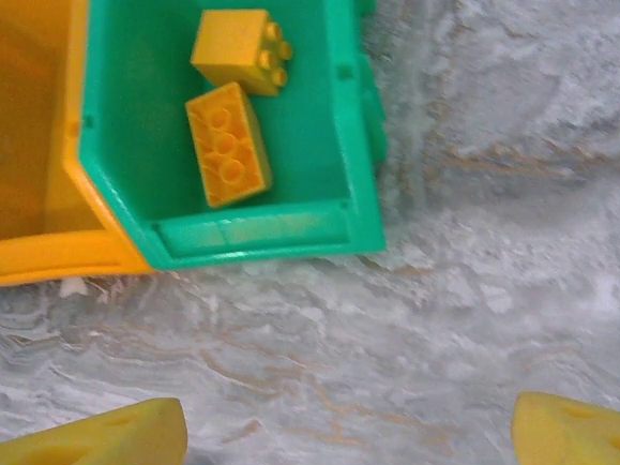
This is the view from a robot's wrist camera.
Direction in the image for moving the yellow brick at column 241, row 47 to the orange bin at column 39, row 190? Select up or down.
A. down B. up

A

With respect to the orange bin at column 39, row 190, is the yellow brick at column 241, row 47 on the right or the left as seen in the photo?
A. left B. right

B

